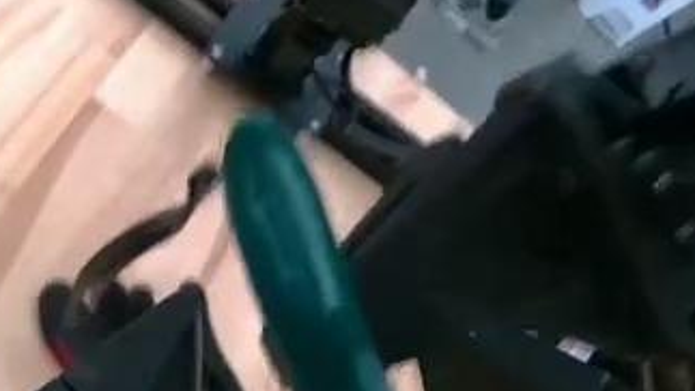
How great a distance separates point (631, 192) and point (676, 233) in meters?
0.013

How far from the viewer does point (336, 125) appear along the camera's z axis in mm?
650

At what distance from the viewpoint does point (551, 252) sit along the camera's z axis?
154 millimetres

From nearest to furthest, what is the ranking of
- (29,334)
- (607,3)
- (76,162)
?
(29,334), (76,162), (607,3)

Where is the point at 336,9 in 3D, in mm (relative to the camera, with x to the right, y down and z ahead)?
(-11, -148, 561)

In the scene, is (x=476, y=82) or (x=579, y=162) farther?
(x=476, y=82)

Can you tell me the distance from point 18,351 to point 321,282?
0.344 meters

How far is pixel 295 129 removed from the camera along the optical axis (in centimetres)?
62.5

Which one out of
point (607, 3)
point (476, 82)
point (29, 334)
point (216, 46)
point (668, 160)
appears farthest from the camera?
point (607, 3)

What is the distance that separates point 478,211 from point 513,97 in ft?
0.082

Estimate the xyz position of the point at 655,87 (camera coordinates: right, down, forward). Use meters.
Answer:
(0.061, -0.022, 0.151)

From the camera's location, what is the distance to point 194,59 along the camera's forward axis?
1.970 ft

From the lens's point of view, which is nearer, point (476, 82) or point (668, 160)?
point (668, 160)

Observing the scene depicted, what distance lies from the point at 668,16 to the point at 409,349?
11.973 ft

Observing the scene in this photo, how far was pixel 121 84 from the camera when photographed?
534 millimetres

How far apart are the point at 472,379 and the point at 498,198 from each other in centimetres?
7.0

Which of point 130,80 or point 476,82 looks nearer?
point 130,80

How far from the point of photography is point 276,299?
0.108 meters

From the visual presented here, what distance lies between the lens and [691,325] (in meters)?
0.148

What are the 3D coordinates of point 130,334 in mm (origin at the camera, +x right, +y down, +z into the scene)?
(-28, 18, 87)

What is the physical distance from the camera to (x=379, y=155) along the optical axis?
2.168 feet

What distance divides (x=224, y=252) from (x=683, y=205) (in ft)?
1.340

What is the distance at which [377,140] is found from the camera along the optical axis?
0.670 meters
